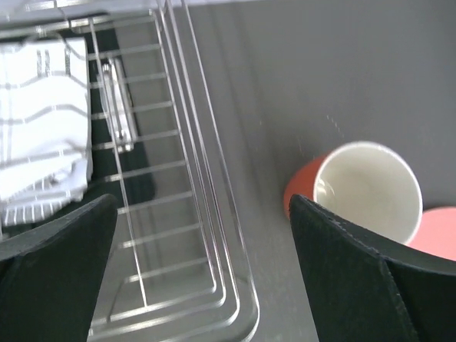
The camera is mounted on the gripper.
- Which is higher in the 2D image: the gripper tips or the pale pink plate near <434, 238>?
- The gripper tips are higher in the 2D image.
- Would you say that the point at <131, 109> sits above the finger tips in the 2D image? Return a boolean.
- True.
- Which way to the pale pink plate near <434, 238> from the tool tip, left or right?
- For the pale pink plate near <434, 238>, it's right.
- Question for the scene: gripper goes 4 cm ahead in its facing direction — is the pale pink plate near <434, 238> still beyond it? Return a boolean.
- true
